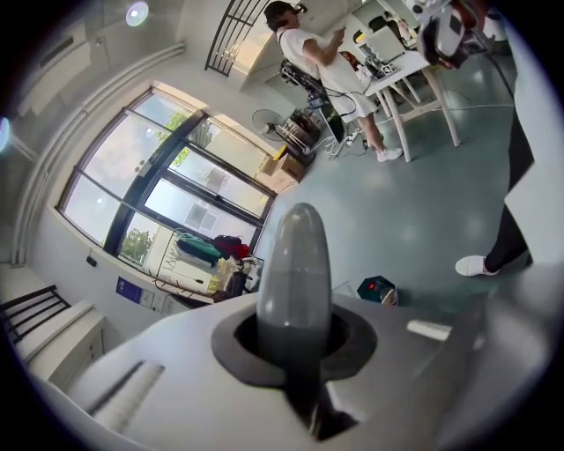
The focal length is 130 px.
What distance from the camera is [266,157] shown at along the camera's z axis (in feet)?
10.423

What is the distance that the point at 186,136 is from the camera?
6.934 feet

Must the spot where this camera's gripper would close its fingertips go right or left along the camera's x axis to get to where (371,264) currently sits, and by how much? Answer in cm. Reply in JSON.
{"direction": "right", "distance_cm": 66.1}

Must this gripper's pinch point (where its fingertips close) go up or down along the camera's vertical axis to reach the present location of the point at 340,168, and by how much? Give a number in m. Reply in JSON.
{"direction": "up", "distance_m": 0.824}

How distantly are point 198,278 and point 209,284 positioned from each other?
207mm

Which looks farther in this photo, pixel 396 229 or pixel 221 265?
pixel 221 265

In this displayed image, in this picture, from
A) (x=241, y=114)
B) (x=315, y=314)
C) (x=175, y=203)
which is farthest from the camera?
(x=241, y=114)

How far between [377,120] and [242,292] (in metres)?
3.445

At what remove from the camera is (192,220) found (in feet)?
7.134

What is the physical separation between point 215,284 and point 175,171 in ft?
7.327

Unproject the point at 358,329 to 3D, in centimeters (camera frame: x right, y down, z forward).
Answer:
(4.9, 7.1, 6.8)

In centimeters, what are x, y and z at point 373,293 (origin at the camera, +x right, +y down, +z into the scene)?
(50.5, 40.2, 62.1)

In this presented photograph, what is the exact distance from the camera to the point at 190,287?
1742 mm

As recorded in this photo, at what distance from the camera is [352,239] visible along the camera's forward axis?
112.5 centimetres

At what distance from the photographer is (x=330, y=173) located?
1851 mm

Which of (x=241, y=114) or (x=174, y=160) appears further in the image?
(x=241, y=114)

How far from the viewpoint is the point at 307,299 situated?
74 mm

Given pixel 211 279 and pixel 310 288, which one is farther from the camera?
pixel 211 279

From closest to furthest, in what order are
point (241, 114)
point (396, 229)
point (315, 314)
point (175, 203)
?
point (315, 314), point (396, 229), point (175, 203), point (241, 114)

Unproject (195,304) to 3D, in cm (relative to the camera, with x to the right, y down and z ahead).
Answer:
(-138.4, 126.5, 165.2)

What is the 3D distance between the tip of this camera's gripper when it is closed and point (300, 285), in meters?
0.038

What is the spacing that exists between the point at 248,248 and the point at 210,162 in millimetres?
1953

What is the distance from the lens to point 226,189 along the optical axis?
257.1 cm

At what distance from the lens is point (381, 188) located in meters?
1.081

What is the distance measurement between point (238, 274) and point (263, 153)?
9.371ft

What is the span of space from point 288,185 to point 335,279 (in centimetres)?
211.7

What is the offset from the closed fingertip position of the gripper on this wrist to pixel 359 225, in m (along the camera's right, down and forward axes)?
(0.681, -0.029, 1.020)
